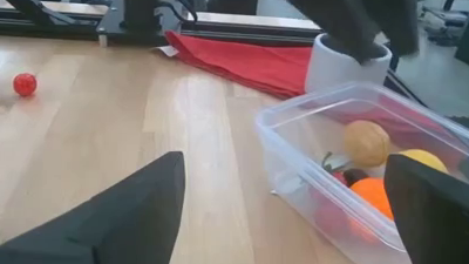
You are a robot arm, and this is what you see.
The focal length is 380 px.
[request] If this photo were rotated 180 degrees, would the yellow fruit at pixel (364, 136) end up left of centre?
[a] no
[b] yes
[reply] b
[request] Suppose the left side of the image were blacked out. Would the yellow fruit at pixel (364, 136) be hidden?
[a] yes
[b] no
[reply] b
